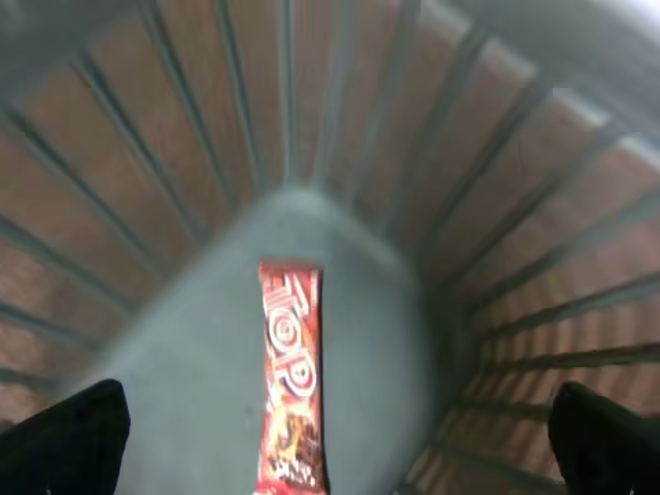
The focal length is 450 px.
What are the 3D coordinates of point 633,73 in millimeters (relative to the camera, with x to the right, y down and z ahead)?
(117, -67, 170)

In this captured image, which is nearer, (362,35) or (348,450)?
(362,35)

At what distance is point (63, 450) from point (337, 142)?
0.914 ft

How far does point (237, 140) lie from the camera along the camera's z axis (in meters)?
0.312

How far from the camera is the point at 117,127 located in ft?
0.726

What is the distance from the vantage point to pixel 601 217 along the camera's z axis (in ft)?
0.724

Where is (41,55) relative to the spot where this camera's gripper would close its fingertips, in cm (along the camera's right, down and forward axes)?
(-11.1, -10.8, 7.7)

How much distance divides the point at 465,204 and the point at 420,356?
0.141 m

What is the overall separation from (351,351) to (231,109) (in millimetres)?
206

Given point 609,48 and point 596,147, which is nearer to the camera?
point 609,48

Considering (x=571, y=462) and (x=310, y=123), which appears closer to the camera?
(x=571, y=462)

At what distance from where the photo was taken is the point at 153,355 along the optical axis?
1.167 feet

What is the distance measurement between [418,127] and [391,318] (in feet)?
0.566

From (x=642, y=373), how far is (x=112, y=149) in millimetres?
271

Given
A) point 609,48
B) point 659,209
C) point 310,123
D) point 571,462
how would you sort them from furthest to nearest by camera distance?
point 310,123, point 659,209, point 609,48, point 571,462

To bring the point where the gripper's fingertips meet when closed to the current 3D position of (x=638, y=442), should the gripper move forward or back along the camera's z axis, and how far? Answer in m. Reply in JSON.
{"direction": "back", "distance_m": 0.029}

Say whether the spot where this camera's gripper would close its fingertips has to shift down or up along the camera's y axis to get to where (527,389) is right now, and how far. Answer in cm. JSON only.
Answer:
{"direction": "down", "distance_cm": 5.1}

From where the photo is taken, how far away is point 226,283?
14.99 inches

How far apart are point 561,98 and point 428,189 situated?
0.117 m

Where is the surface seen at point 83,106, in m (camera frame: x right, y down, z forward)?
(-0.110, -0.063, 0.199)

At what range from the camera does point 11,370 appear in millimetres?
269

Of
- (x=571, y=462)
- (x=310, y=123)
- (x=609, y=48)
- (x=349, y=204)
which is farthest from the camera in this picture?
(x=349, y=204)

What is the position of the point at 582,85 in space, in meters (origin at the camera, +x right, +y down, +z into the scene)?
(0.103, -0.066, 0.180)

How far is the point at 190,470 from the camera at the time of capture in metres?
0.331

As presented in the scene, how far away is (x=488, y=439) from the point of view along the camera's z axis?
0.263 meters

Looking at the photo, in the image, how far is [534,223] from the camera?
256 millimetres

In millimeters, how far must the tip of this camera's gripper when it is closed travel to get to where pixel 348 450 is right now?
271
